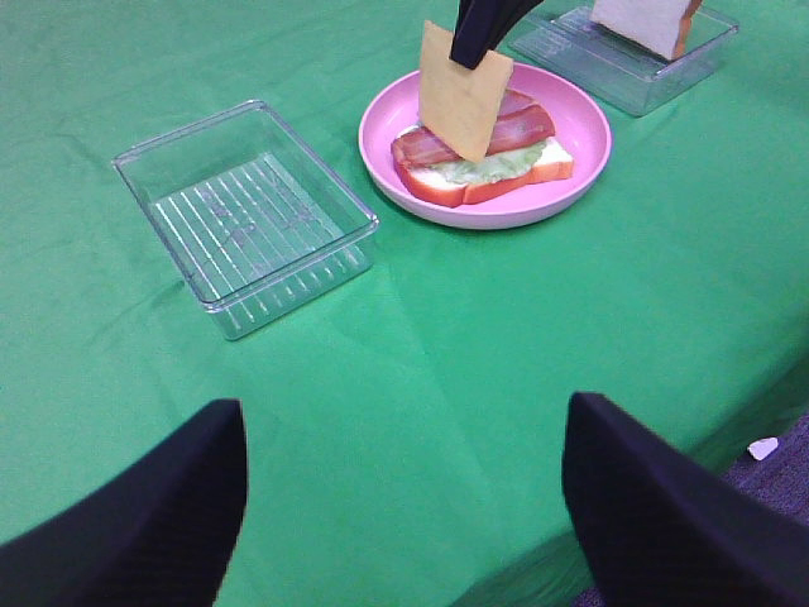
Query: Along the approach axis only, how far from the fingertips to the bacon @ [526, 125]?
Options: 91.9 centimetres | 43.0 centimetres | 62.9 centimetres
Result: 43.0 centimetres
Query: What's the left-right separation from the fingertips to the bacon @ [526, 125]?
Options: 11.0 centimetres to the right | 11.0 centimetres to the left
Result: 11.0 centimetres to the right
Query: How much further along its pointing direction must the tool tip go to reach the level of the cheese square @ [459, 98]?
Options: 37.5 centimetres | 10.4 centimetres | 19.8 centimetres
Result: 37.5 centimetres
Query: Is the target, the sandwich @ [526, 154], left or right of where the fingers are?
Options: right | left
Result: right
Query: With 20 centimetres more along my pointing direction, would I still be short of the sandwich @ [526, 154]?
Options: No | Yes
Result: Yes
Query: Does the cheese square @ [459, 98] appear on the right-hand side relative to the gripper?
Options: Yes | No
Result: Yes
